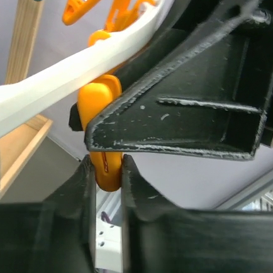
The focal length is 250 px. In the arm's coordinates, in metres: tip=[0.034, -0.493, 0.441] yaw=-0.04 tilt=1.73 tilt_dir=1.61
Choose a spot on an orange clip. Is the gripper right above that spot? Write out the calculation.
Orange clip: pixel (99, 103)
Where the gripper would land: (109, 160)
Offset right in the image ≈ -0.025 m
Offset up in the image ≈ -0.013 m, ignoring height (the point only appears above the landing spot because of the viewpoint)
Image right, in the arm's axes = (cos(yaw), sin(yaw)) = (cos(-0.04), sin(-0.04)) = (0.999, -0.040)
Image up, in the arm's axes = (-sin(yaw), cos(yaw)) = (0.040, 0.999)
Move = offset right · image right + offset up · image up = -0.025 · (0.999, -0.040) + (-0.013) · (0.040, 0.999) = (-0.025, -0.012) m
New position = tip + move = (0.034, -0.493) + (-0.025, -0.012) = (0.009, -0.505) m
Length of the move = √((-0.025)² + (-0.012)²) = 0.028 m
Lined up (within 0.02 m)? 0.028 ≥ 0.02, so no
